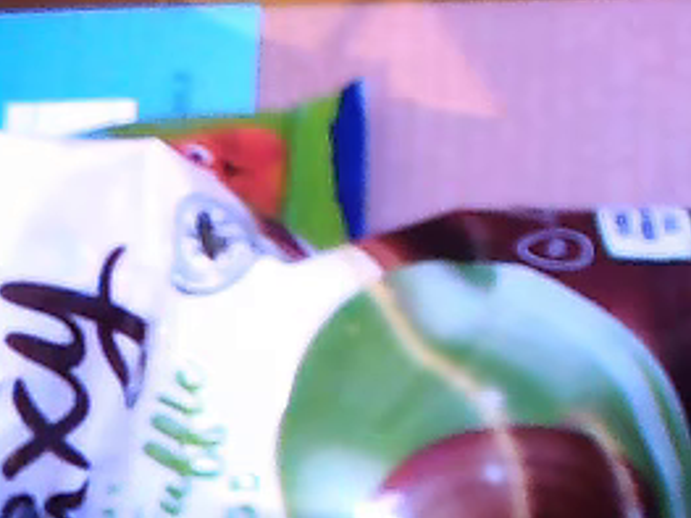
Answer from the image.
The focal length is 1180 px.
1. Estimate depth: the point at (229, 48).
18.4 cm.
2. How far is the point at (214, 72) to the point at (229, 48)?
0.4 cm.
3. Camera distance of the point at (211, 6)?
18.7 cm.
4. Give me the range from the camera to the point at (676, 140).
16.5 cm.
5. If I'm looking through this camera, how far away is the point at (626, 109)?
16.8 cm.
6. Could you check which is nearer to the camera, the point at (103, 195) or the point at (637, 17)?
The point at (103, 195).
